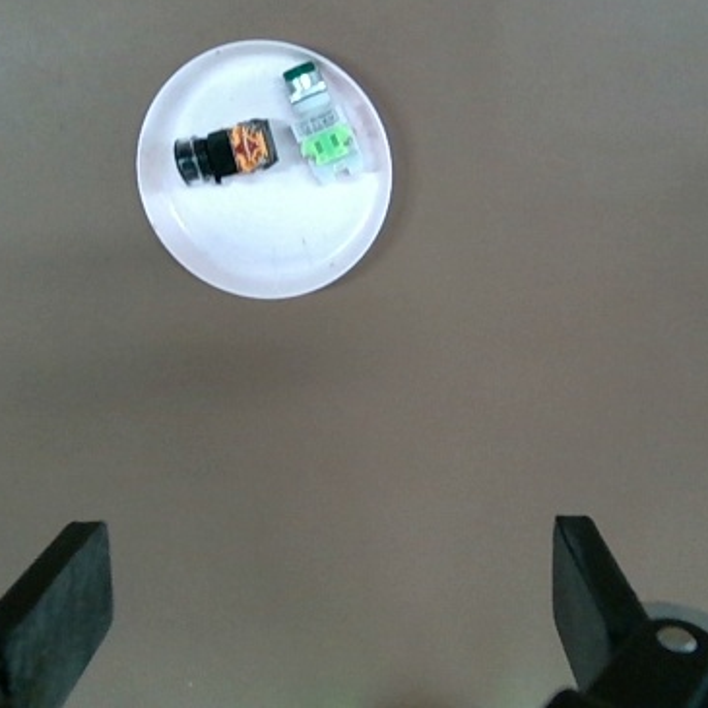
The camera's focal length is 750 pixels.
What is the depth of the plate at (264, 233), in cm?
54.2
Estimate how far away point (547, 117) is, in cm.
53.3
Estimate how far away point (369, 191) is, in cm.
54.7
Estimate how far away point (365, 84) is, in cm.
53.7
